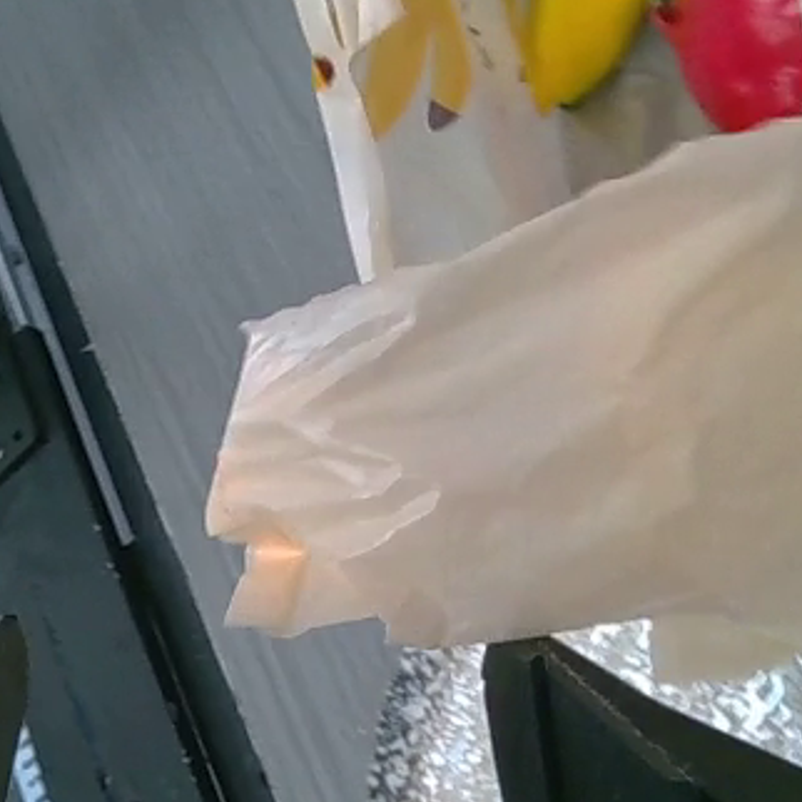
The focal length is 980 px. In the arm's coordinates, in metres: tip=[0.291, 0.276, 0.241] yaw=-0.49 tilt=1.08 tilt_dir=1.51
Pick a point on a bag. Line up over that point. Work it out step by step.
Bag: pixel (745, 394)
Spot straight below the gripper: (675, 619)
Gap right in the picture ≈ 0.059 m
Gap up in the picture ≈ 0.040 m
Picture right, in the arm's axes = (cos(yaw), sin(yaw)) = (cos(-0.49), sin(-0.49)) = (0.882, -0.471)
Picture up, in the arm's axes = (-sin(yaw), cos(yaw)) = (0.471, 0.882)
Move = gap right × picture right + gap up × picture up = 0.059 × (0.882, -0.471) + 0.040 × (0.471, 0.882) = (0.071, 0.007) m
Target = tip + move = (0.291, 0.276) + (0.071, 0.007) = (0.362, 0.283) m
Distance to move = √(0.071² + 0.007²) = 0.071 m
Lined up to begin with (within 0.02 m)? 0.071 ≥ 0.02, so no
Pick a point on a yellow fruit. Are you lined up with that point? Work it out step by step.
Yellow fruit: pixel (589, 8)
Spot straight below the gripper: (675, 619)
Gap right in the picture ≈ -0.011 m
Gap up in the picture ≈ 0.195 m
Picture right, in the arm's axes = (cos(yaw), sin(yaw)) = (cos(-0.49), sin(-0.49)) = (0.882, -0.471)
Picture up, in the arm's axes = (-sin(yaw), cos(yaw)) = (0.471, 0.882)
Move = gap right × picture right + gap up × picture up = -0.011 × (0.882, -0.471) + 0.195 × (0.471, 0.882) = (0.082, 0.177) m
Target = tip + move = (0.291, 0.276) + (0.082, 0.177) = (0.373, 0.453) m
Distance to move = √(0.082² + 0.177²) = 0.195 m
Lined up (within 0.02 m)? 0.195 ≥ 0.02, so no
